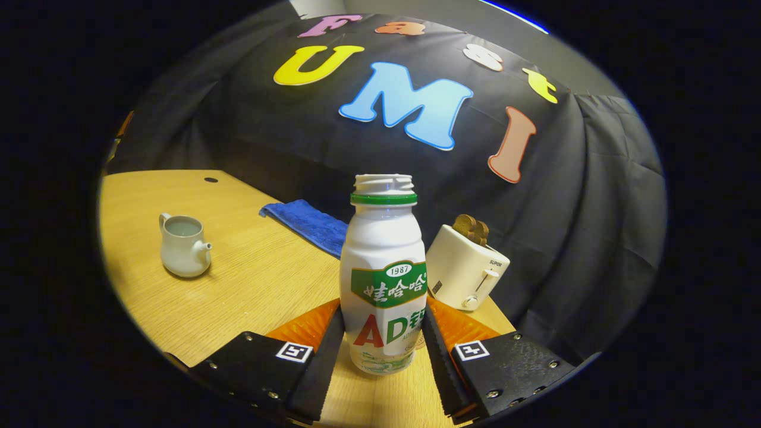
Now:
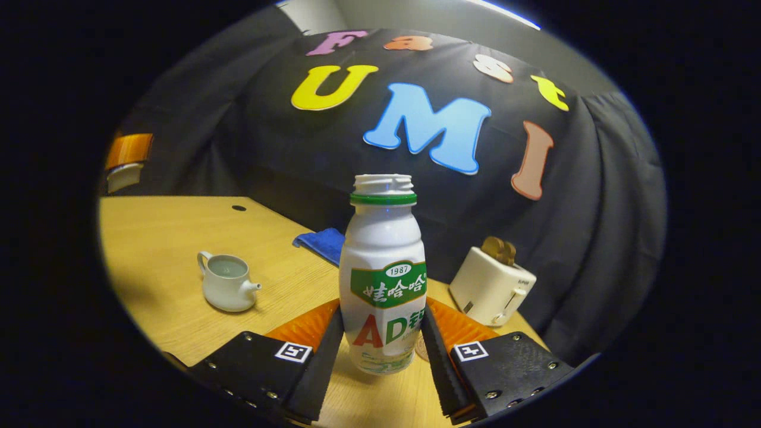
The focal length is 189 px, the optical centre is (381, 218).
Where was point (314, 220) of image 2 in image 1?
[285, 192]
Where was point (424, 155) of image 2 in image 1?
[399, 129]
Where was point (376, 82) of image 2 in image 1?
[360, 61]
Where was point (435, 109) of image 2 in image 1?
[415, 87]
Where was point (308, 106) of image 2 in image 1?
[289, 82]
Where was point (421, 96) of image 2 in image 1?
[403, 74]
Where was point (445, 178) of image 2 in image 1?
[419, 151]
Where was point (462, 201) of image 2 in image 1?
[435, 178]
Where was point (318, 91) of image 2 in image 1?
[301, 68]
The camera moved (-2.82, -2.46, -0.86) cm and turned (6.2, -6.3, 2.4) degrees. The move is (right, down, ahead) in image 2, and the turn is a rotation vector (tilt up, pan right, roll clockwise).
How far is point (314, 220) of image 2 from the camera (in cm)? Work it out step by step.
Same point in image 1: (285, 192)
Lens distortion: too large to triangulate
Depth: about 53.7 cm
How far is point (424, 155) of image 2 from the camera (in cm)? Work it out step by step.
Same point in image 1: (399, 129)
Lens distortion: too large to triangulate
Depth: about 44.8 cm
